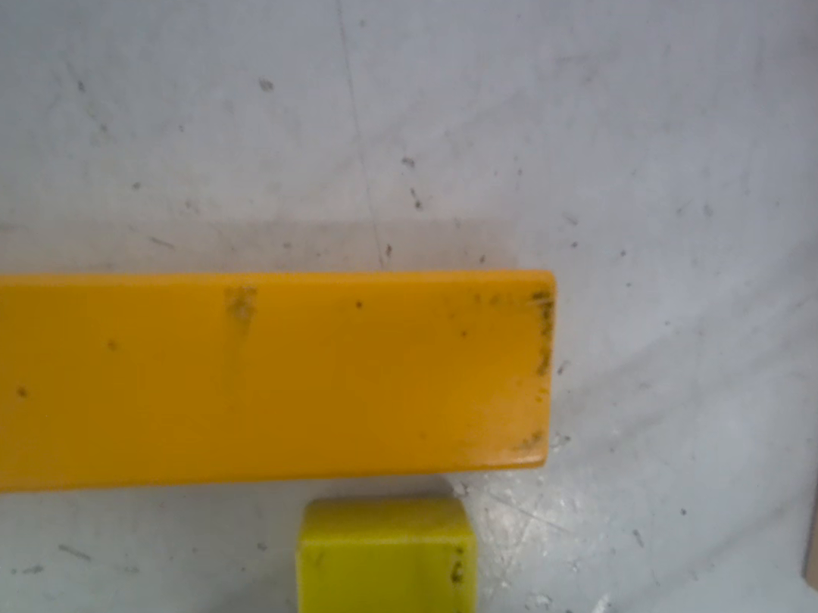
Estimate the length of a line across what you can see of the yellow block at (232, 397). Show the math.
Real size ≈ 2.8 cm
Opposite edges: (228, 275), (236, 479)
Size in the image = √((236 − 228)² + (479 − 275)²) = 204 px
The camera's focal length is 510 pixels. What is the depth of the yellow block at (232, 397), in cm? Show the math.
Depth = focal length × real size ÷ size in the image = 510 × 2.8 ÷ 204 = 7.0 cm
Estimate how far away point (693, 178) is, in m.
0.086
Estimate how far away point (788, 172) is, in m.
0.088
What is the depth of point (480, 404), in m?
0.077
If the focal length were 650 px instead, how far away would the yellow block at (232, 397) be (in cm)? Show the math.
Depth = focal length × real size ÷ size in the image = 650 × 2.8 ÷ 204 = 8.9 cm
